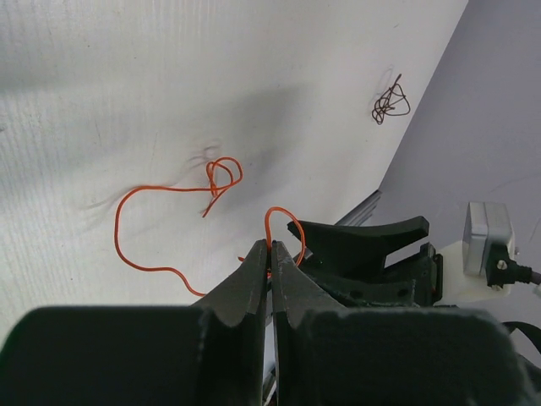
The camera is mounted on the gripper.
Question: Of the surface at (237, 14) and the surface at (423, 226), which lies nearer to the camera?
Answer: the surface at (237, 14)

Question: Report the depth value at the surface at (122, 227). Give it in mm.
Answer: 211 mm

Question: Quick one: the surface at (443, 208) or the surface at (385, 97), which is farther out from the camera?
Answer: the surface at (443, 208)

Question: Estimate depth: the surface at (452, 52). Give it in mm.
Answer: 623 mm

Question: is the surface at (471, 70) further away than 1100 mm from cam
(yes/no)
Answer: no

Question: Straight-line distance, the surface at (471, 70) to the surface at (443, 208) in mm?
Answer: 294 mm

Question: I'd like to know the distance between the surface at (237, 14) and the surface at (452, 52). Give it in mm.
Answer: 593 mm

